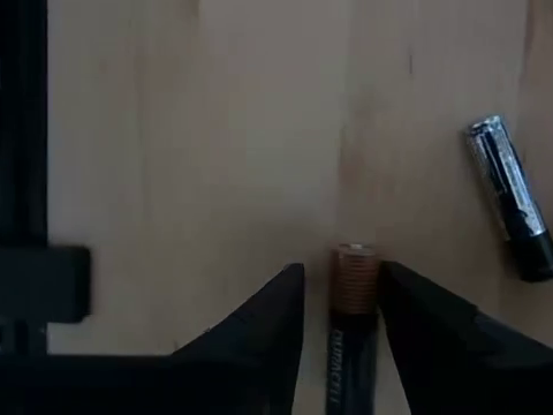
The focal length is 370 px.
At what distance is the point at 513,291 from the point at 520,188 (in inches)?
1.03

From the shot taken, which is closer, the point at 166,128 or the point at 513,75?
the point at 513,75

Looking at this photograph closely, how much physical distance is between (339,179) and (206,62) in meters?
0.049

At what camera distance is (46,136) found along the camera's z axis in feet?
0.394

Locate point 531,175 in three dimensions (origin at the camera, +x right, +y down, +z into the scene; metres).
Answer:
(0.061, -0.008, 0.085)

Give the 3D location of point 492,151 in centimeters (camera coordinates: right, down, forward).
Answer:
(5.0, -1.3, 8.3)

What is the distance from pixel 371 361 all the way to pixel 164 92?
0.304ft

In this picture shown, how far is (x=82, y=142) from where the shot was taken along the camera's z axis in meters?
0.118

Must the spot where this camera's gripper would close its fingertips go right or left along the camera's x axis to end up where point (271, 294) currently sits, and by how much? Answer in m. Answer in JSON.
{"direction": "left", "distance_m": 0.020}

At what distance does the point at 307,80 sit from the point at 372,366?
0.250 feet

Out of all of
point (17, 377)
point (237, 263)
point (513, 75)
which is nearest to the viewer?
point (17, 377)

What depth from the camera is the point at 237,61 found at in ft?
0.336

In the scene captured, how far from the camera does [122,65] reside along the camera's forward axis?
0.366 ft

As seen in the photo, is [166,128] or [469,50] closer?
[469,50]

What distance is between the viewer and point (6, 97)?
4.74 inches

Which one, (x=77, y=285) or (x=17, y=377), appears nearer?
(x=17, y=377)

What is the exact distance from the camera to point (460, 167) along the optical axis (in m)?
0.089

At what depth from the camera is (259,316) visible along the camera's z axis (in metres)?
0.071

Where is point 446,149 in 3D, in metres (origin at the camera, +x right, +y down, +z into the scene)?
(0.042, -0.014, 0.090)

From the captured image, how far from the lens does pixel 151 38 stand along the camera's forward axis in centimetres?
10.9

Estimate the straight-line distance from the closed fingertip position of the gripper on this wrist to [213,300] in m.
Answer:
0.038

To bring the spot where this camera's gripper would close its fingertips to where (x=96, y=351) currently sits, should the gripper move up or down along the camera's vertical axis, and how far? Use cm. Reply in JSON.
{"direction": "down", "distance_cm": 2.7}

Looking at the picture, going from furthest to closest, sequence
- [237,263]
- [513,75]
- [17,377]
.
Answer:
[237,263] → [513,75] → [17,377]

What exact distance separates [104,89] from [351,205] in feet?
0.262

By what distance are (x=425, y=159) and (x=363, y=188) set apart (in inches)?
0.67

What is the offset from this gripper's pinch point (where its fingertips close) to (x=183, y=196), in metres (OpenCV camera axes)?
(-0.045, -0.022, 0.002)

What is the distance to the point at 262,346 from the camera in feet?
0.196
